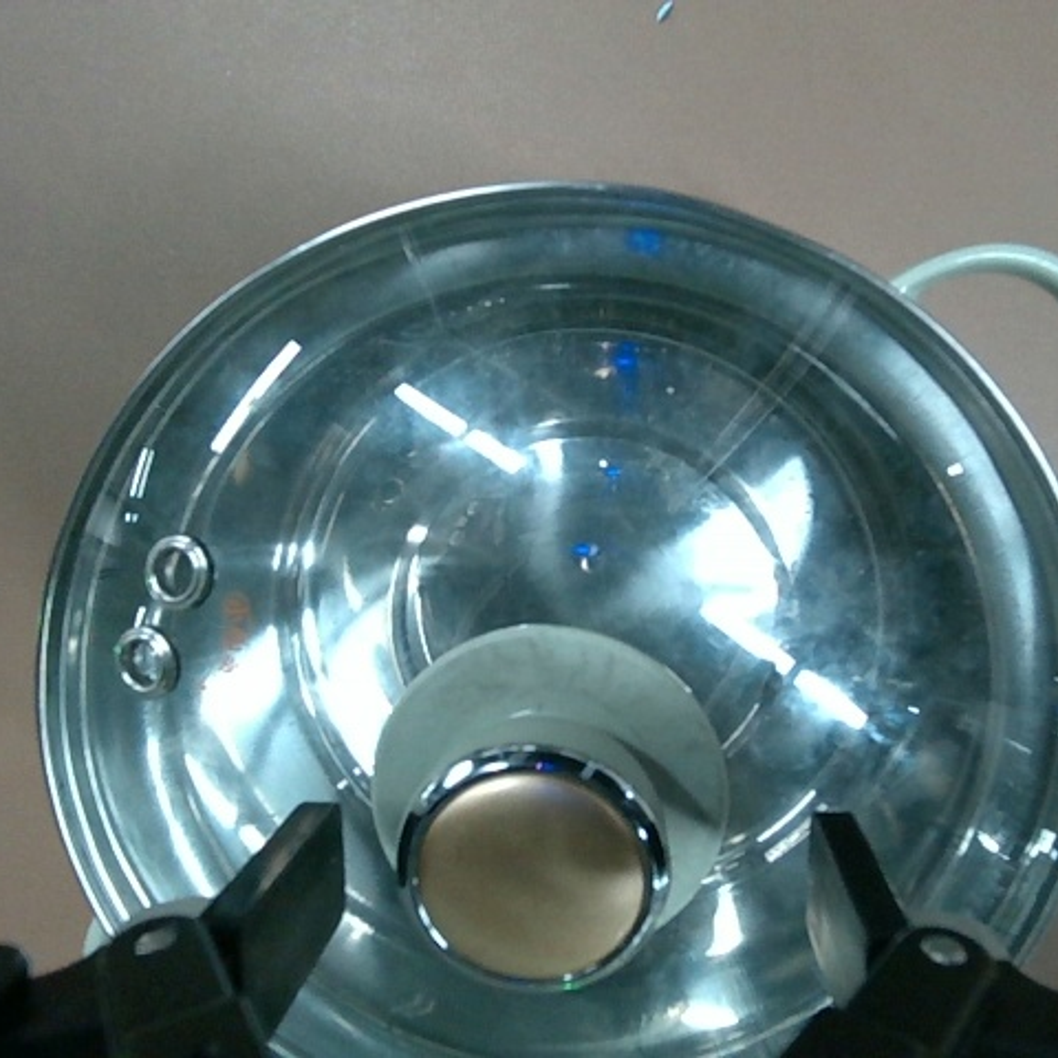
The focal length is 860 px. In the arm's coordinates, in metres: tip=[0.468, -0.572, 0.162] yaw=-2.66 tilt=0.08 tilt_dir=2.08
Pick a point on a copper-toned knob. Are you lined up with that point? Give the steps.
Copper-toned knob: pixel (532, 856)
Going straight down, the gripper lands at: (577, 861)
Error right in the picture ≈ -0.006 m
Error up in the picture ≈ 0.015 m
Picture right, in the arm's axes = (cos(yaw), sin(yaw)) = (cos(-2.66), sin(-2.66)) = (-0.886, -0.463)
Picture up, in the arm's axes = (-sin(yaw), cos(yaw)) = (0.463, -0.886)
Move = error right × picture right + error up × picture up = -0.006 × (-0.886, -0.463) + 0.015 × (0.463, -0.886) = (0.012, -0.011) m
Target = tip + move = (0.468, -0.572) + (0.012, -0.011) = (0.480, -0.583) m
Length of the move = √(0.012² + (-0.011)²) = 0.016 m
Lined up (within 0.02 m)? 0.016 < 0.02, so yes
